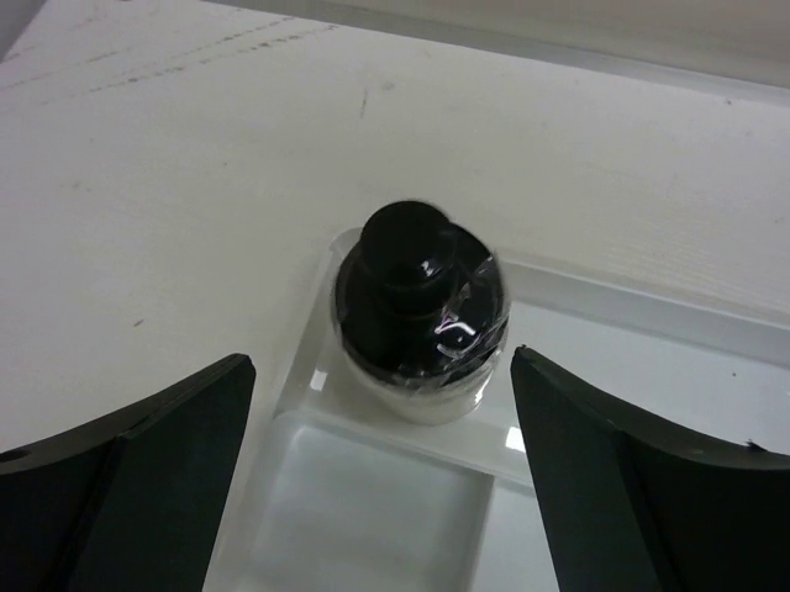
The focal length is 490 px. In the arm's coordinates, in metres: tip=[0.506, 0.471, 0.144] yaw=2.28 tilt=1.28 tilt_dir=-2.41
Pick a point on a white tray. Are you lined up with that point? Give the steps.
White tray: pixel (361, 500)
Where the gripper would land if lowered straight down: (382, 367)
Gap right in the image ~ -0.023 m
Gap up in the image ~ -0.037 m
Image right, in the arm's axes = (cos(yaw), sin(yaw)) = (cos(2.28), sin(2.28)) = (-0.651, 0.759)
Image up, in the arm's axes = (-sin(yaw), cos(yaw)) = (-0.759, -0.651)
Move = gap right * image right + gap up * image up = -0.023 * (-0.651, 0.759) + (-0.037) * (-0.759, -0.651) = (0.043, 0.007) m
Goal = tip + move = (0.506, 0.471) + (0.043, 0.007) = (0.549, 0.478) m
Distance to move = sqrt(0.043**2 + 0.007**2) = 0.044 m
Lined up (within 0.02 m)? 0.044 >= 0.02, so no
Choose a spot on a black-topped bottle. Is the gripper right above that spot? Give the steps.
Black-topped bottle: pixel (421, 305)
Where the gripper would land if lowered straight down: (382, 367)
Gap right in the image ~ 0.013 m
Gap up in the image ~ 0.011 m
Image right, in the arm's axes = (cos(yaw), sin(yaw)) = (cos(2.28), sin(2.28)) = (-0.651, 0.759)
Image up, in the arm's axes = (-sin(yaw), cos(yaw)) = (-0.759, -0.651)
Move = gap right * image right + gap up * image up = 0.013 * (-0.651, 0.759) + 0.011 * (-0.759, -0.651) = (-0.017, 0.003) m
Goal = tip + move = (0.506, 0.471) + (-0.017, 0.003) = (0.489, 0.474) m
Distance to move = sqrt((-0.017)**2 + 0.003**2) = 0.017 m
Lined up (within 0.02 m)? 0.017 < 0.02, so yes
